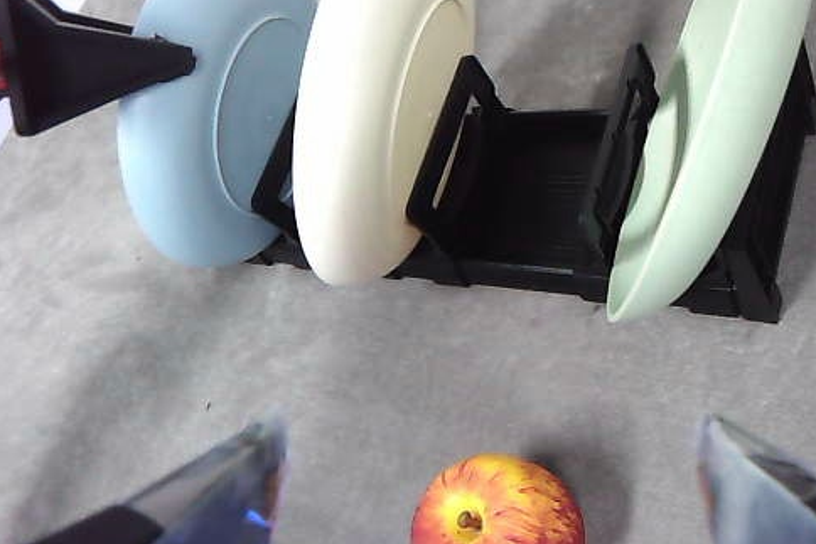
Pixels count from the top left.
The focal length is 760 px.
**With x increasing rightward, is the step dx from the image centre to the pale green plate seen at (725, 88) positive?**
Yes.

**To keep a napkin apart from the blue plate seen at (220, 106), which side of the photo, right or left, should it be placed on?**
Right.

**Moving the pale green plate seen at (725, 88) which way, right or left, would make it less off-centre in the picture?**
Left.

